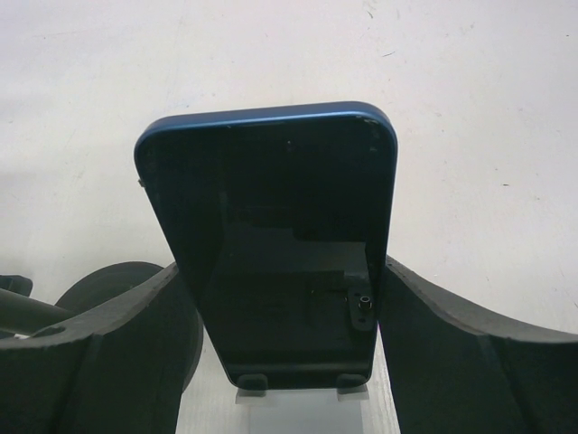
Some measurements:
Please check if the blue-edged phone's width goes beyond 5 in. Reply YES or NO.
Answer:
NO
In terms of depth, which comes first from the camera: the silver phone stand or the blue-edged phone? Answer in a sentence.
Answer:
Pretty sure it's the blue-edged phone.
